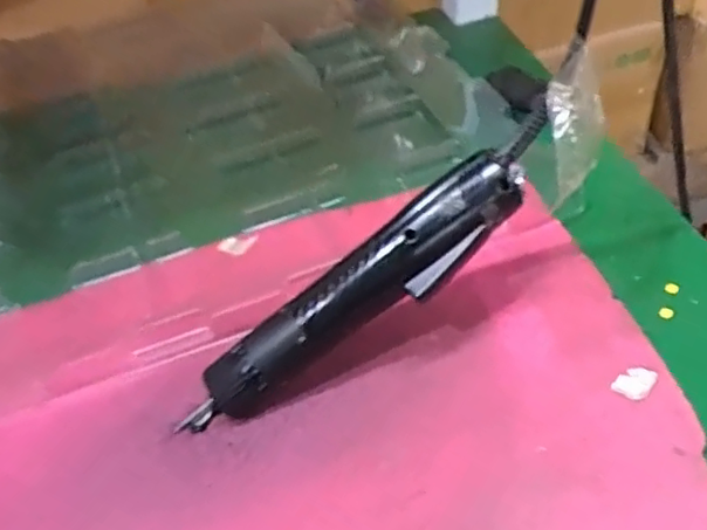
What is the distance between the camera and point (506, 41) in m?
0.693

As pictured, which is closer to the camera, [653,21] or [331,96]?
[331,96]

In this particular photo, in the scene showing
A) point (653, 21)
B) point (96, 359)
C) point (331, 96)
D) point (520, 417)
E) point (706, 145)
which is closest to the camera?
point (520, 417)

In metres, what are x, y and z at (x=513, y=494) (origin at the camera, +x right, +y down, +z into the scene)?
(0.078, 0.112, 0.364)

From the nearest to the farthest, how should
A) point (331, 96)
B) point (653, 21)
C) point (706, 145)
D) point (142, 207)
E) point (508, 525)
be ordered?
point (508, 525)
point (142, 207)
point (331, 96)
point (653, 21)
point (706, 145)

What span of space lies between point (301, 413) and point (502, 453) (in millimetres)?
110

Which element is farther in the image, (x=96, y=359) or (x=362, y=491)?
(x=96, y=359)

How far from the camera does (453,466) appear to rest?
0.376 metres

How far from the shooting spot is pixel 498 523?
353 millimetres

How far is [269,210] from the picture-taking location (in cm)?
51.0

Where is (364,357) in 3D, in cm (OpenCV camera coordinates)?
(0.6, 5.4, 43.4)

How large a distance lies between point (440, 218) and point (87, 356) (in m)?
0.223

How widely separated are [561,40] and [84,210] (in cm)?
92.9

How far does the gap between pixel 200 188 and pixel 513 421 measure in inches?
12.41

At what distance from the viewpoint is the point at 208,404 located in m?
0.417

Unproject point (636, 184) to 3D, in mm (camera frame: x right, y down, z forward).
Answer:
(197, -56, 522)

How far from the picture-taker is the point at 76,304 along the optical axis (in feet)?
1.549

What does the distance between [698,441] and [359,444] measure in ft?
0.561

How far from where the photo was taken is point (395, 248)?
1.289ft

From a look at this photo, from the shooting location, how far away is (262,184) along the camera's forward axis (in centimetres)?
61.4

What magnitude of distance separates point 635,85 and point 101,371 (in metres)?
1.200

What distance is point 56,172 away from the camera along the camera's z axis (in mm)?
601

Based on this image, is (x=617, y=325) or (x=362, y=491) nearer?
(x=362, y=491)
